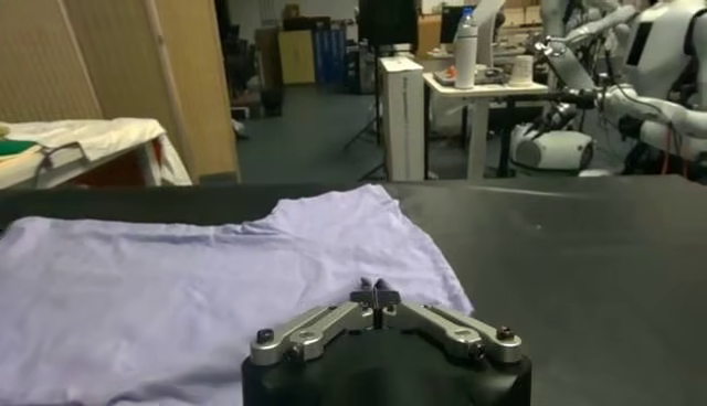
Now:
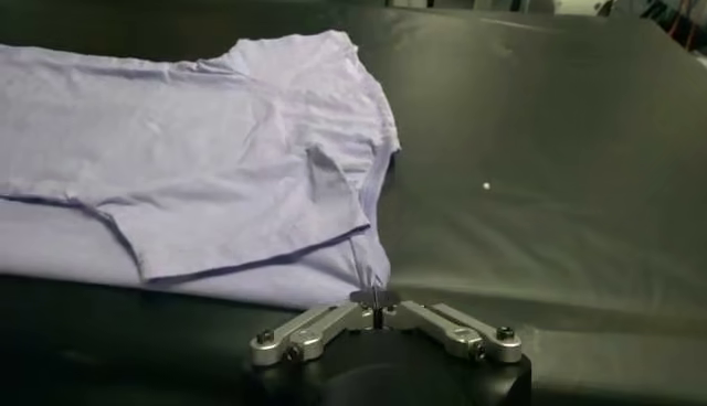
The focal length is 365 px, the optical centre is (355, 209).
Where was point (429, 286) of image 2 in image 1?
out of view
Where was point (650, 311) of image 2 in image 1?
out of view
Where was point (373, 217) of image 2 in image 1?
out of view
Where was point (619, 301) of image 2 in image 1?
out of view
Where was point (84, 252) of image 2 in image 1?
out of view
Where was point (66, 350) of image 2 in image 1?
out of view
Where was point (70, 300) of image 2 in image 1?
out of view
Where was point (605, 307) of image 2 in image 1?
out of view
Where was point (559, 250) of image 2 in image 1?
out of view
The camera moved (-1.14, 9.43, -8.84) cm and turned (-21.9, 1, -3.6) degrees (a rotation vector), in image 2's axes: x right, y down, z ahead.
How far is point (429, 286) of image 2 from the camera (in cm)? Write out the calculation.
Same point in image 1: out of view, so can't triangulate
Estimated depth ≈ 24.7 cm
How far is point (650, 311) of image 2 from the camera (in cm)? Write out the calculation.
Same point in image 1: out of view, so can't triangulate
Estimated depth ≈ 23.4 cm
